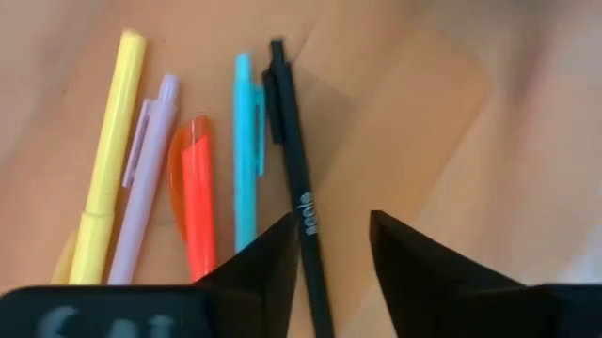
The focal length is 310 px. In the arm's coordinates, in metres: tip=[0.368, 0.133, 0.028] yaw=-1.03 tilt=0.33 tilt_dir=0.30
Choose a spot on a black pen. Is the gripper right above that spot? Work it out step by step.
Black pen: pixel (280, 99)
Spot straight below the gripper: (321, 212)
Offset right in the image ≈ -0.018 m
Offset up in the image ≈ 0.049 m
Image right, in the arm's axes = (cos(yaw), sin(yaw)) = (cos(-1.03), sin(-1.03)) = (0.515, -0.857)
Image up, in the arm's axes = (-sin(yaw), cos(yaw)) = (0.857, 0.515)
Move = offset right × image right + offset up × image up = -0.018 × (0.515, -0.857) + 0.049 × (0.857, 0.515) = (0.033, 0.041) m
Target = tip + move = (0.368, 0.133) + (0.033, 0.041) = (0.401, 0.174) m
Distance to move = √(0.033² + 0.041²) = 0.053 m
Lined up (within 0.02 m)? 0.053 ≥ 0.02, so no
